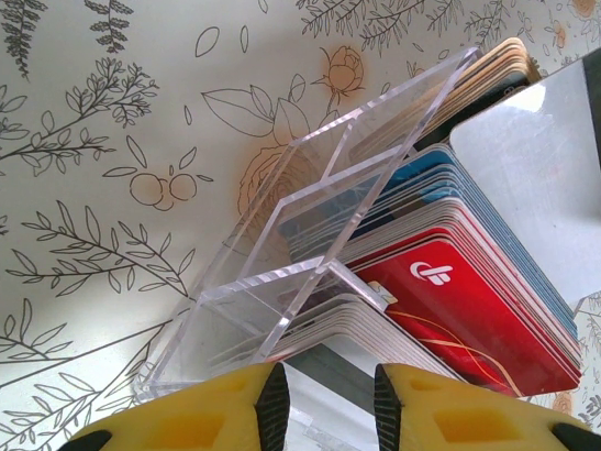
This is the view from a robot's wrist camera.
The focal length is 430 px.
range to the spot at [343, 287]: 10.1 cm.
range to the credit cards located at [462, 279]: 10.2 cm.
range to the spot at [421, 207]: 10.0 cm.
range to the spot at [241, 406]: 7.0 cm.
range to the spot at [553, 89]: 10.2 cm.
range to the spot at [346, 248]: 10.9 cm.
